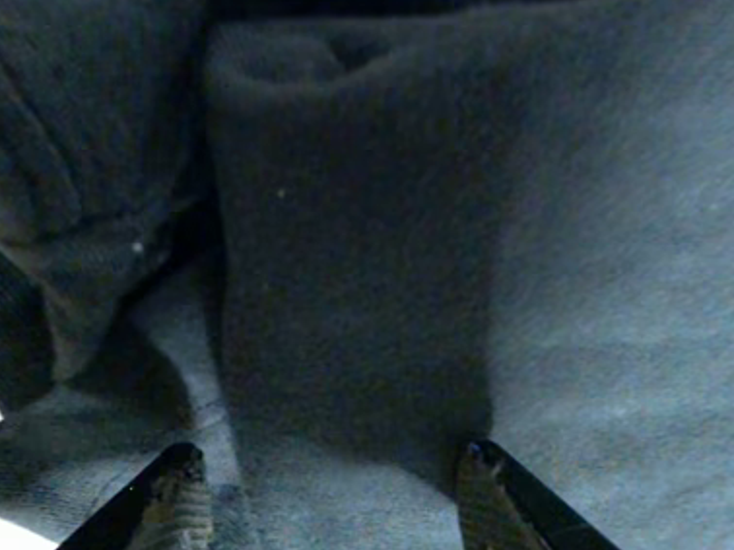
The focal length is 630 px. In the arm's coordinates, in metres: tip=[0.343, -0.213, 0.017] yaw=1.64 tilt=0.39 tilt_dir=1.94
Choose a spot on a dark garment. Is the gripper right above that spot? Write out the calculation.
Dark garment: at (552, 144)
Going straight down, the gripper lands at: (325, 467)
Error right in the picture: about 0.029 m
Error up in the picture: about 0.049 m
Picture right, in the arm's axes = (cos(yaw), sin(yaw)) = (cos(1.64), sin(1.64)) = (-0.069, 0.998)
Picture up, in the arm's axes = (-sin(yaw), cos(yaw)) = (-0.998, -0.069)
Move = error right * picture right + error up * picture up = 0.029 * (-0.069, 0.998) + 0.049 * (-0.998, -0.069) = (-0.051, 0.026) m
New position = tip + move = (0.343, -0.213) + (-0.051, 0.026) = (0.292, -0.187) m
Distance to move = sqrt((-0.051)^2 + 0.026^2) = 0.057 m
Lined up (within 0.02 m)? 0.057 >= 0.02, so no
